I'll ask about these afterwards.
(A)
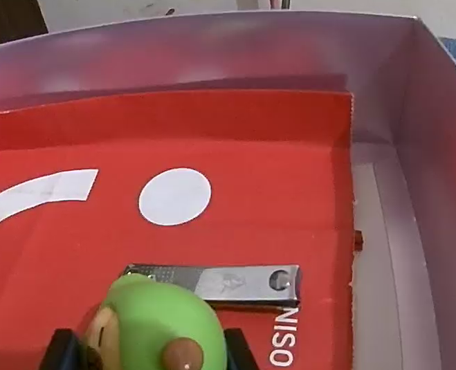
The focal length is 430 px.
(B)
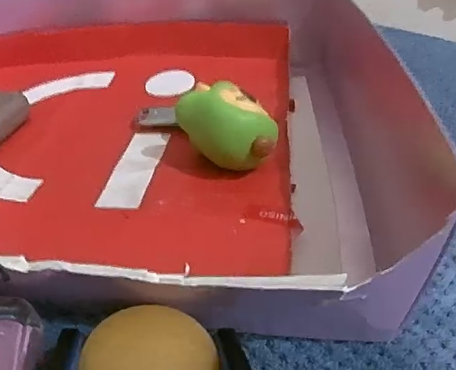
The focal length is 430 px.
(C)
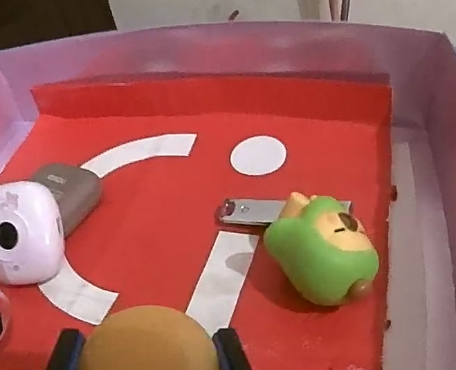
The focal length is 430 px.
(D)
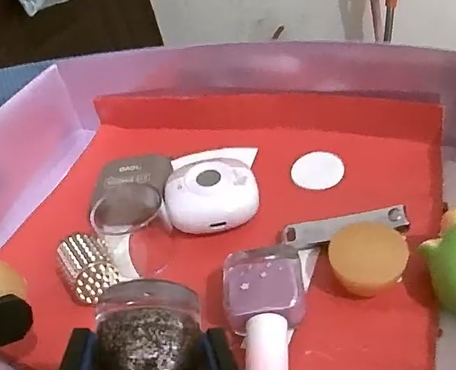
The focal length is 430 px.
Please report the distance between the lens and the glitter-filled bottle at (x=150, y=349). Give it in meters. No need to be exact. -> 0.10
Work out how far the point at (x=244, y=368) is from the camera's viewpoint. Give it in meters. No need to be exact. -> 0.17
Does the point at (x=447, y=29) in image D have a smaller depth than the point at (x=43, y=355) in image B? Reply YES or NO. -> NO
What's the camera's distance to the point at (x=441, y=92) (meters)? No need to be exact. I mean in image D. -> 0.23
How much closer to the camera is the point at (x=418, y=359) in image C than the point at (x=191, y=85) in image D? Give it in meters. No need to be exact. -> 0.14
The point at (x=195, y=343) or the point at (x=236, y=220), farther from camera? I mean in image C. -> point at (x=236, y=220)
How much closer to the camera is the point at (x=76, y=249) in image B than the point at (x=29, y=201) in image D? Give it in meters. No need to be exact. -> 0.12
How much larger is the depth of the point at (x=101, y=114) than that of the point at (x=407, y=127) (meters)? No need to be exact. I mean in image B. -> 0.11
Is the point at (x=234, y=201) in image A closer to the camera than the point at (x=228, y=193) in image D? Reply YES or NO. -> YES
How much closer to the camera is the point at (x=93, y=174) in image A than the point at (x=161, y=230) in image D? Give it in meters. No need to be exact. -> 0.03
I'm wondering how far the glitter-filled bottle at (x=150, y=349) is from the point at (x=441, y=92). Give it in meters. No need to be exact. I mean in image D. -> 0.22
